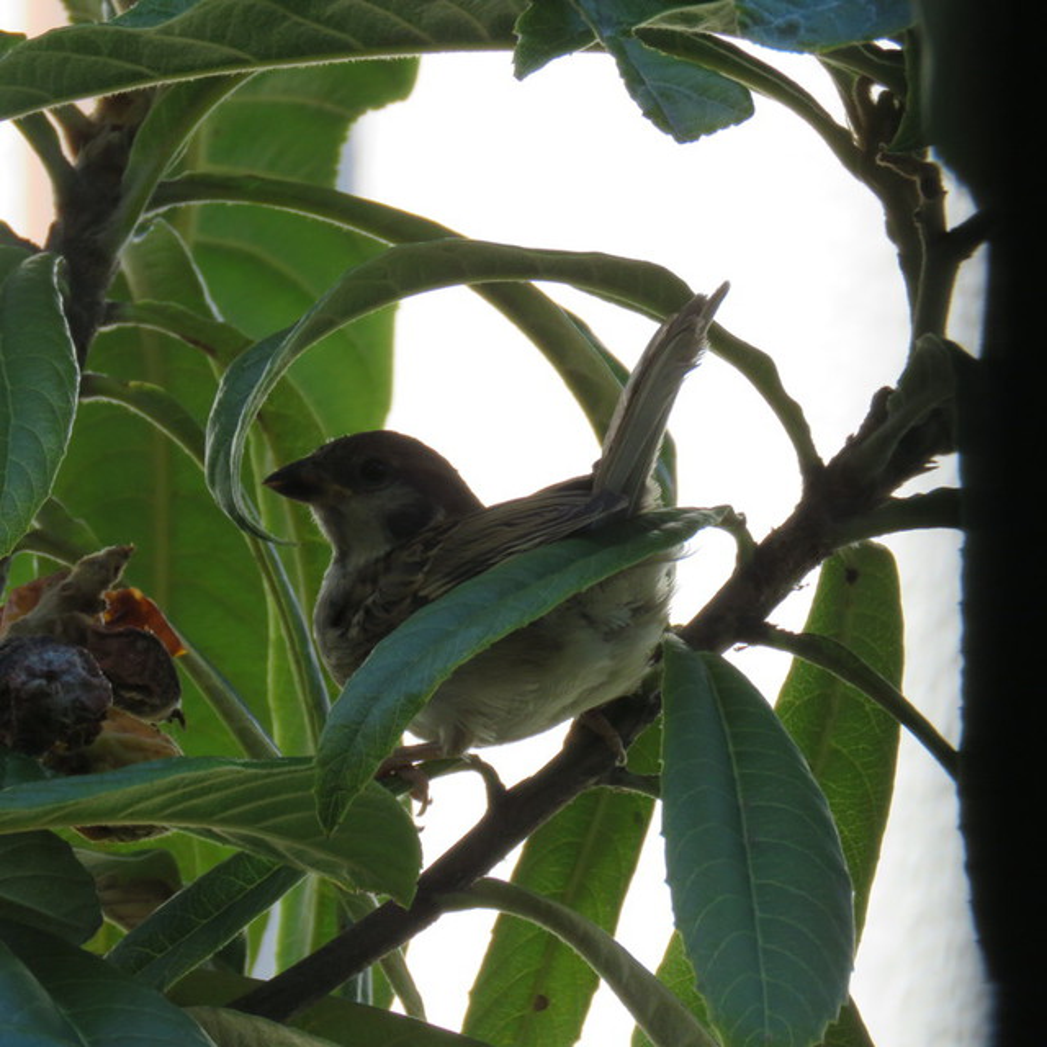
The real-world width of the sparrow is close to six centimetres.
